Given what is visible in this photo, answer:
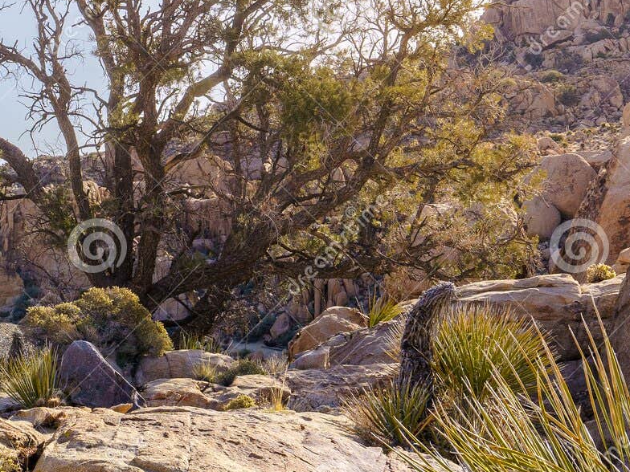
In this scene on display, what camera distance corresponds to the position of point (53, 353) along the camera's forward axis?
12823 millimetres

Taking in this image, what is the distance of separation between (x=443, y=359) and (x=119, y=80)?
10.6 m

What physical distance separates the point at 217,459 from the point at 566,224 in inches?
907

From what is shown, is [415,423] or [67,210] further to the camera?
[67,210]

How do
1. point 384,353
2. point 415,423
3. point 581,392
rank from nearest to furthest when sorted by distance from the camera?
point 415,423 < point 581,392 < point 384,353

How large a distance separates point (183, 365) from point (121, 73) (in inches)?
249

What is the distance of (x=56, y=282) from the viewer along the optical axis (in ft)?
64.7

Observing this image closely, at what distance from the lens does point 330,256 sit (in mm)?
18653

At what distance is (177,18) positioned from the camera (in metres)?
17.5

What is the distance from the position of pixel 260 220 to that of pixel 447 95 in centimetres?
510

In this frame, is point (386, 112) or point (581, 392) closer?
point (581, 392)

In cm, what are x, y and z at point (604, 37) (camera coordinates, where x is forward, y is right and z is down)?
(6735, 2227, -1547)

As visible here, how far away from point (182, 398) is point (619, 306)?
532cm

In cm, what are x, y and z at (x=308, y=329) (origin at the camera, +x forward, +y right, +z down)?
(1702, -16, 181)

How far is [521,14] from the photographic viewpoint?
73574mm

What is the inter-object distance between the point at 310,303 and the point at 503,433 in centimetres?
2229

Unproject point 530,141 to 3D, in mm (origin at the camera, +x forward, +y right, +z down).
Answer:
(19124, 4683, -2097)

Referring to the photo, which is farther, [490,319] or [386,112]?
[386,112]

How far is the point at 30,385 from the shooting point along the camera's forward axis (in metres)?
10.9

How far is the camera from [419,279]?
857 inches

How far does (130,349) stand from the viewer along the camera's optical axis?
1495 cm

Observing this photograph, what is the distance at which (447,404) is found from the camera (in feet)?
28.5

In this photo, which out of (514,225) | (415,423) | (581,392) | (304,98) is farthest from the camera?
(514,225)
